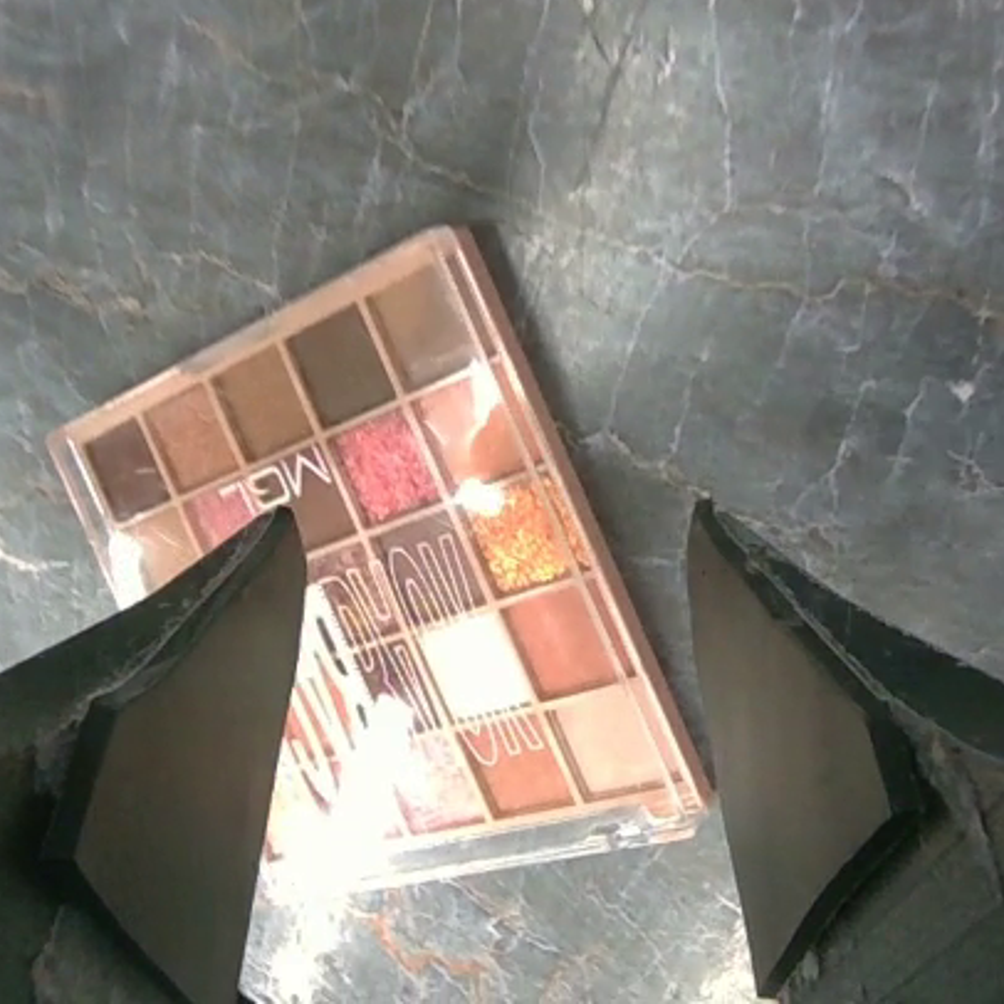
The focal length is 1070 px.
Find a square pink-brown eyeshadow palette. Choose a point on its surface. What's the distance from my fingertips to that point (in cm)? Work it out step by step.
Where the fingertips would meet: at (492, 534), depth ~ 15.0 cm
Square pink-brown eyeshadow palette: at (483, 733), depth ~ 19.7 cm
Ahead = object depth - fingertip depth = 19.7 - 15.0 = 4.7 cm
Right of the fingertips ~ -0.2 cm
Down from the fingertips ~ 4.2 cm
Total distance = sqrt(ahead**2 + right**2 + down**2) = sqrt(4.7**2 + (-0.2)**2 + 4.2**2) = 6.3 cm
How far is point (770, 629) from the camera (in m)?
0.10
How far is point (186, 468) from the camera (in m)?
0.21
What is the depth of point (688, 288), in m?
0.16
